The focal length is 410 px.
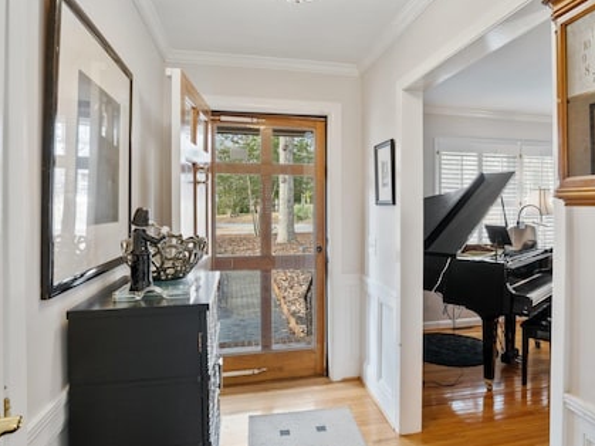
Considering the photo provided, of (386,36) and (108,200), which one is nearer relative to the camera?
(108,200)

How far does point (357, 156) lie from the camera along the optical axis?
11.0 feet

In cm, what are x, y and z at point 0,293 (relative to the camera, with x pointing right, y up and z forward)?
(-66, -16, 106)

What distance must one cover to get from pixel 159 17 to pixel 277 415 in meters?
2.69

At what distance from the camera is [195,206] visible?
278 centimetres

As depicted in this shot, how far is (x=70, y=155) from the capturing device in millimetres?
1401

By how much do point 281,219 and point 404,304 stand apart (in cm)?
137

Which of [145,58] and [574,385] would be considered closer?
[574,385]

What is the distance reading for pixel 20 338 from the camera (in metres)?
1.13

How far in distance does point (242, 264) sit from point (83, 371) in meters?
2.08

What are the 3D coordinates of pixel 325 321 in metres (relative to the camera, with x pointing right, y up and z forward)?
(0.27, -0.84, 3.61)

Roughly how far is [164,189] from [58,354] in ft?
5.74

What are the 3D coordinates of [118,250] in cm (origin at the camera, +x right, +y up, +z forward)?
(-75, -11, 191)

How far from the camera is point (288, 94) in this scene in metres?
3.31

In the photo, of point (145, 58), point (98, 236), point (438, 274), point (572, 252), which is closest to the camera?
point (572, 252)

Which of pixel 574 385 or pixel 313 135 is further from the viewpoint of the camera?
pixel 313 135

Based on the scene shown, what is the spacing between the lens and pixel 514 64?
3.01 m

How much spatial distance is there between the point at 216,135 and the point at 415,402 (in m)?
2.46

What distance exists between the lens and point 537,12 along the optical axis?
4.41 ft

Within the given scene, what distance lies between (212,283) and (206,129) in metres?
1.47

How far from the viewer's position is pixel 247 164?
3.44m

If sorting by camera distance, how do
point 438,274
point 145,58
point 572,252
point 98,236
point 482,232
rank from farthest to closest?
1. point 482,232
2. point 438,274
3. point 145,58
4. point 98,236
5. point 572,252

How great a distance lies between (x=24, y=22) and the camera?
1.11 metres
